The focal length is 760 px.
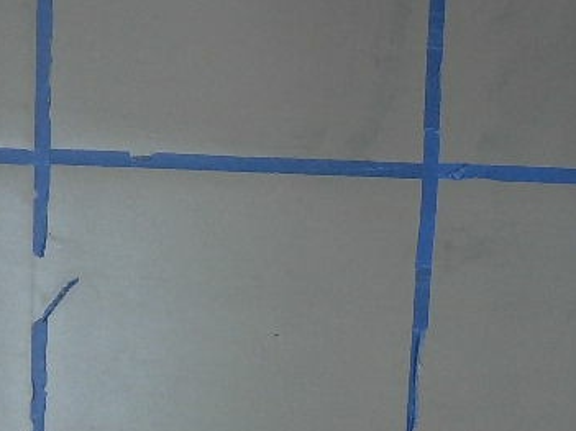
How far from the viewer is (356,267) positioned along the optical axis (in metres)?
0.489

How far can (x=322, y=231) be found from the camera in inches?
19.19

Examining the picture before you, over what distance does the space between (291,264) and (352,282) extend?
4.1cm

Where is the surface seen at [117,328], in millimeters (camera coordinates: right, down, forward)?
(-110, 74, 495)

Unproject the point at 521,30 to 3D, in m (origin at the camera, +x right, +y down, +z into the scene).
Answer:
(0.147, -0.117, 0.475)

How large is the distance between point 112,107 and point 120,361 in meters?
0.164

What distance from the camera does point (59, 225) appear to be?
49.1 centimetres

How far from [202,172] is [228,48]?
0.263 ft

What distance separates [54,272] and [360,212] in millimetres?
200

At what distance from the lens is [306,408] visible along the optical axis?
1.628 ft

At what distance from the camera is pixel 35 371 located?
1.635 ft

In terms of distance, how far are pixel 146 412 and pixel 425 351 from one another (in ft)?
0.613

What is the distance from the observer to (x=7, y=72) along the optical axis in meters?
0.484

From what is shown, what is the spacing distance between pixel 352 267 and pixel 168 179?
0.429 feet

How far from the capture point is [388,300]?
490 millimetres

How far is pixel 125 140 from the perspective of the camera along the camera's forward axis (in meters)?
0.486

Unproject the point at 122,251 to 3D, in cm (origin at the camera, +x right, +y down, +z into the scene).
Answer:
(-10.6, 2.3, 49.1)

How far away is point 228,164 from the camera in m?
0.486
